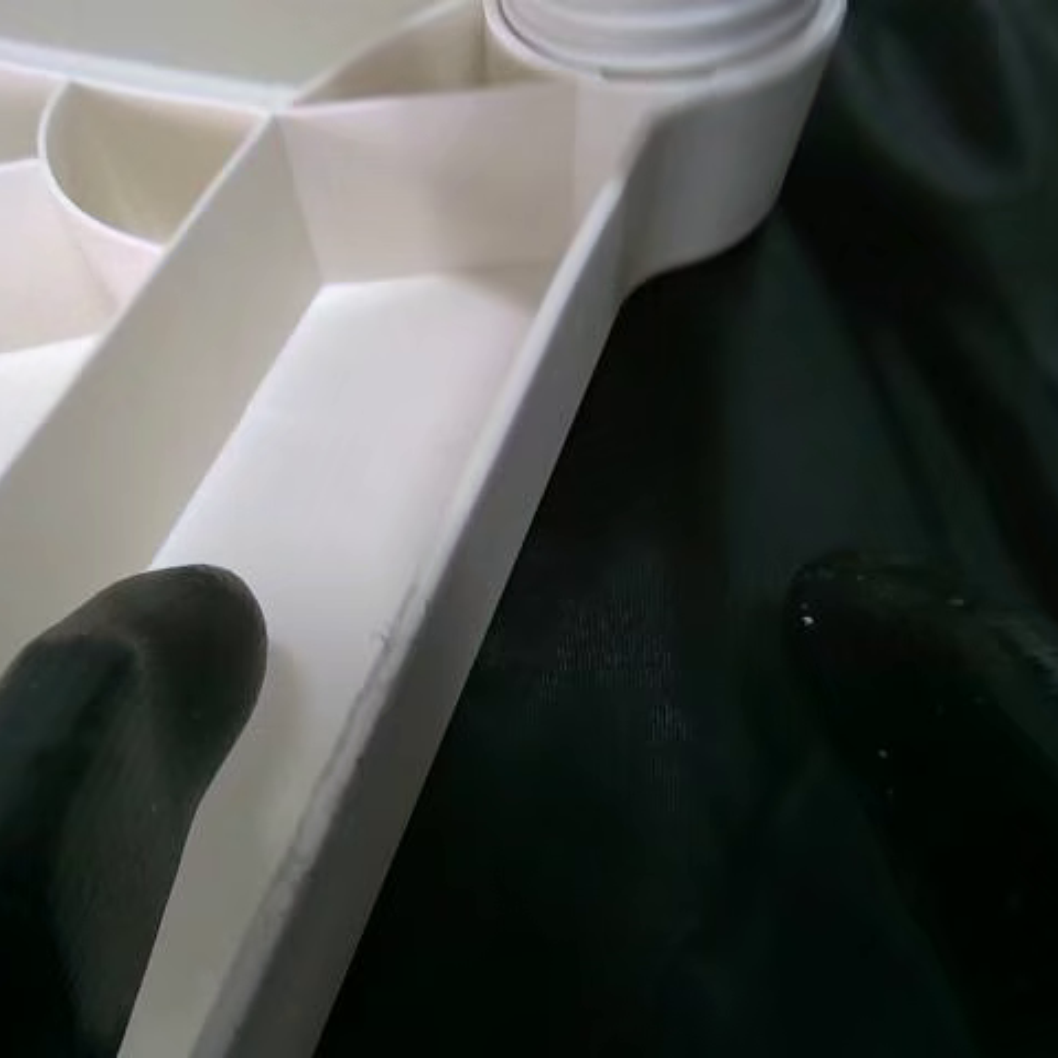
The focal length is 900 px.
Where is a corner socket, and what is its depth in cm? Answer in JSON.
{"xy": [666, 67], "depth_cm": 14.2}
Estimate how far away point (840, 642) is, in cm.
8.8
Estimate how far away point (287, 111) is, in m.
0.159
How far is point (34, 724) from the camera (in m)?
0.064
